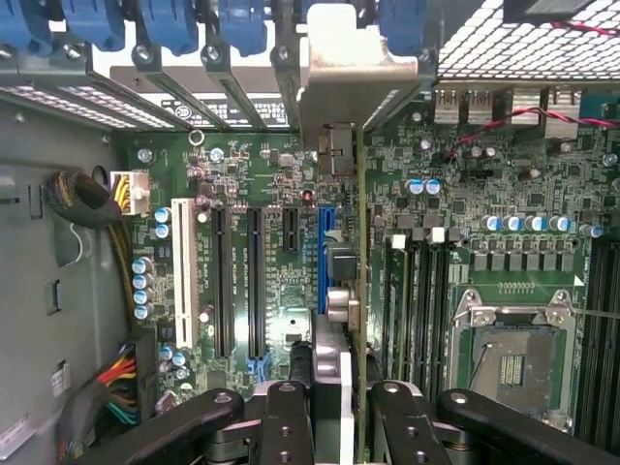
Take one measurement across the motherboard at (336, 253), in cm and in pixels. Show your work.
Actual size ≈ 27.3 cm
Edge pixels: (133, 240), (588, 271)
Apparent size = √((588 - 133)² + (271 - 240)²) = 456 px
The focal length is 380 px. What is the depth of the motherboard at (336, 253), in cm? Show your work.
Depth = focal length · actual size / apparent size = 380 · 27.3 / 456 = 22.8 cm
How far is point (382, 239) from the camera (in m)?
0.225
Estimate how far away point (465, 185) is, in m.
0.222
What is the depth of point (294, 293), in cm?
22.9
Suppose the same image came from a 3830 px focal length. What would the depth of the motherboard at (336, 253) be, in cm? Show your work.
Depth = focal length · actual size / apparent size = 3830 · 27.3 / 456 = 229.3 cm
